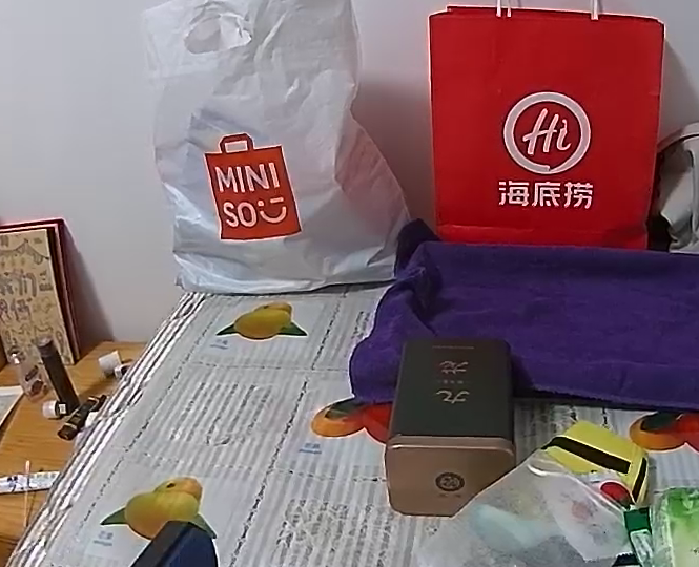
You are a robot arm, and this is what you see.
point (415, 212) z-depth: 0.790 metres
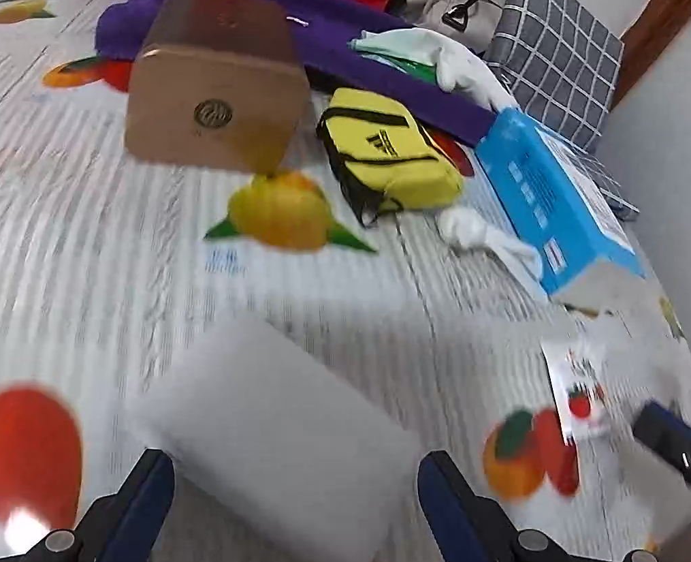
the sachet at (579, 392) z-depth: 0.227 metres
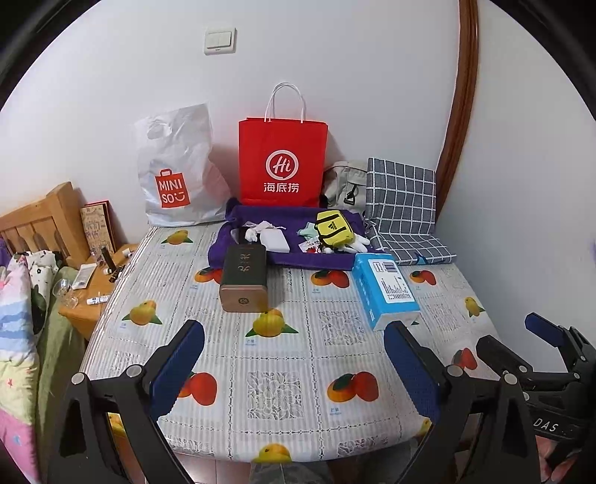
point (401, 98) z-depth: 0.547 metres
